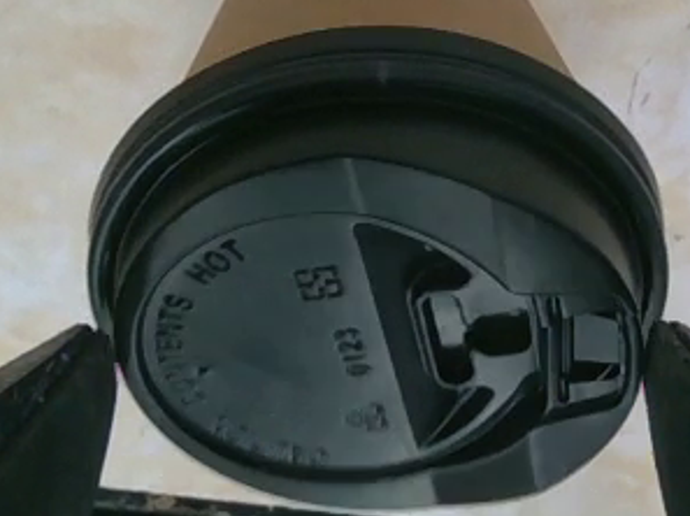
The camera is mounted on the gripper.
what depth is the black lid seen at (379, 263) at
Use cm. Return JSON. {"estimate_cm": 13.6}
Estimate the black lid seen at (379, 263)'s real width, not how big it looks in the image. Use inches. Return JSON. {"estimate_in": 3.3}
